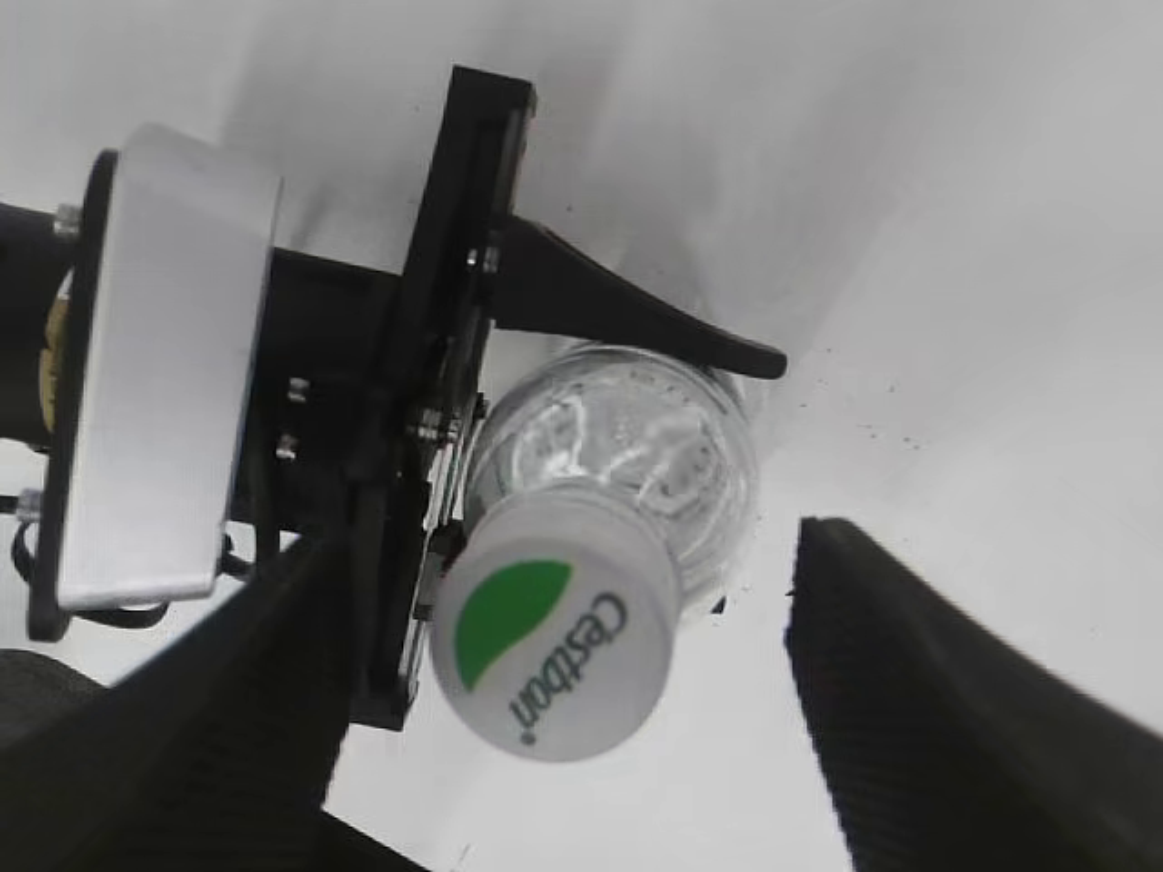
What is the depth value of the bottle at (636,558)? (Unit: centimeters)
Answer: 11.1 centimeters
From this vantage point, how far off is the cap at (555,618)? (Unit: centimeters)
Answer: 10.9 centimeters
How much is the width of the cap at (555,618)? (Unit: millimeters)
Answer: 30 millimeters
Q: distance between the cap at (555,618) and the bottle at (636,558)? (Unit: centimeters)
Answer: 1.2 centimeters
